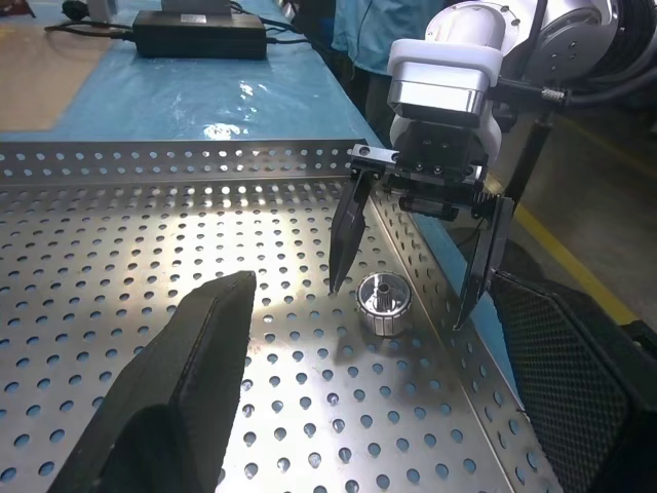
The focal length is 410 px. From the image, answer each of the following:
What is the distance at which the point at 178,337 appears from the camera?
0.070 meters

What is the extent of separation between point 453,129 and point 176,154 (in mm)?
263

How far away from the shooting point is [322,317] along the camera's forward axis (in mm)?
263

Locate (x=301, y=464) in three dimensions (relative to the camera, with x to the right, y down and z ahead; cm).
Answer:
(-1.2, 10.3, 19.4)

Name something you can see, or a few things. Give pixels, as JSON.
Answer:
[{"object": "black power brick", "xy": [199, 32]}]

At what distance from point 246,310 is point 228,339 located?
0.048ft

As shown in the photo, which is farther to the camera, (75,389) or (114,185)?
(114,185)

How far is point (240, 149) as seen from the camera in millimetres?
387

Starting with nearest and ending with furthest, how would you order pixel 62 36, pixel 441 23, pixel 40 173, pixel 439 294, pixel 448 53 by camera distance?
1. pixel 448 53
2. pixel 441 23
3. pixel 439 294
4. pixel 40 173
5. pixel 62 36

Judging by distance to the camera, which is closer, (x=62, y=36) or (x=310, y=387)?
(x=310, y=387)

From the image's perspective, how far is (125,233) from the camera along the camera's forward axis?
12.41 inches

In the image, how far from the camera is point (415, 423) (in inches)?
8.49

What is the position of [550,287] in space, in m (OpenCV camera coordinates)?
(0.046, 0.007, 0.083)

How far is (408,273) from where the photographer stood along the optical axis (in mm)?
302

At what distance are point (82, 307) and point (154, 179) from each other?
15.6 cm

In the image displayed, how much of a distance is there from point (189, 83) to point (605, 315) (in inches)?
24.59

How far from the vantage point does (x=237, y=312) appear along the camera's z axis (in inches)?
3.45

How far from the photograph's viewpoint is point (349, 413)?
21.6 centimetres
